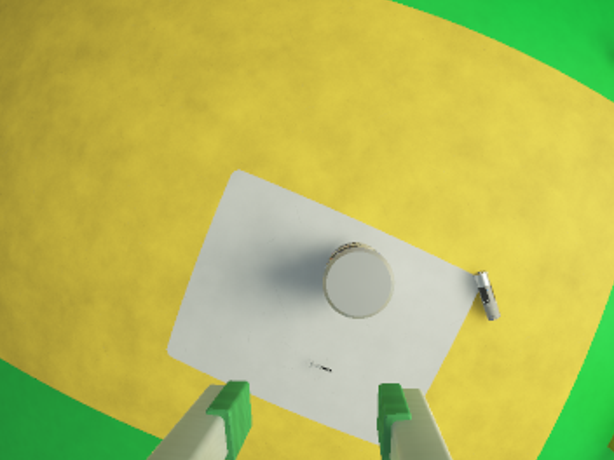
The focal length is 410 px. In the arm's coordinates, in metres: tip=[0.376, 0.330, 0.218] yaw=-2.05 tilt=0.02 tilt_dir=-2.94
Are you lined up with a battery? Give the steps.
Battery: pixel (487, 295)
Going straight down, the gripper lands at: (333, 275)
Offset right in the image: about 0.196 m
Offset up in the image: about -0.037 m
Image right, in the arm's axes = (cos(yaw), sin(yaw)) = (cos(-2.05), sin(-2.05)) = (-0.461, -0.887)
Image up, in the arm's axes = (-sin(yaw), cos(yaw)) = (0.887, -0.461)
Move = offset right * image right + offset up * image up = 0.196 * (-0.461, -0.887) + (-0.037) * (0.887, -0.461) = (-0.123, -0.157) m
Goal = tip + move = (0.376, 0.330) + (-0.123, -0.157) = (0.253, 0.173) m
Distance to move = sqrt((-0.123)^2 + (-0.157)^2) = 0.199 m
Lined up (within 0.02 m)? 0.199 >= 0.02, so no
